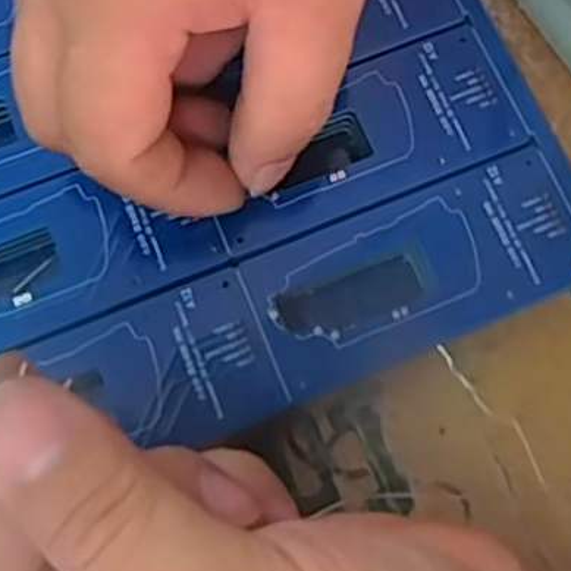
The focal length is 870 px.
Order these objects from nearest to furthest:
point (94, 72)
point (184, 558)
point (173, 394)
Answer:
point (184, 558), point (94, 72), point (173, 394)

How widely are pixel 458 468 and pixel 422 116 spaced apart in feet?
0.319

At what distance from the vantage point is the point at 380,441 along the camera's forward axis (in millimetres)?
244

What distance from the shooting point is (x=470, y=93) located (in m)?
0.246

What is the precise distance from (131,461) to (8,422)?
2.2 cm

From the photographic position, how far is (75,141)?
0.190 meters

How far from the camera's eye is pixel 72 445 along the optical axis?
0.155 metres

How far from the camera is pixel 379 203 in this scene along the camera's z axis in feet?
0.784

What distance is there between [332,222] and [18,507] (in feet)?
0.382

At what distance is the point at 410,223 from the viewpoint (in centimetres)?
23.8

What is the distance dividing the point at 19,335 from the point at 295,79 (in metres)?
0.099

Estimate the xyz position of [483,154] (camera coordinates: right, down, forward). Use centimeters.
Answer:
(5.5, -3.7, 24.2)

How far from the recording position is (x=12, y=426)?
0.504 ft

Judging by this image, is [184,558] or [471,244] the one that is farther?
[471,244]

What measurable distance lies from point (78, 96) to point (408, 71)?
10.5 cm

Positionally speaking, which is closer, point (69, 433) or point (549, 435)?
point (69, 433)

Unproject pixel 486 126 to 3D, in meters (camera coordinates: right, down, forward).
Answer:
(0.057, -0.045, 0.244)

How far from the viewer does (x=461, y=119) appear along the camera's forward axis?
0.244m

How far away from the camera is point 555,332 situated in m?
0.250

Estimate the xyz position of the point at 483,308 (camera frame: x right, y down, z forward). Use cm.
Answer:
(5.2, 0.6, 23.4)

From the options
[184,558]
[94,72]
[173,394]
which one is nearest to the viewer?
[184,558]
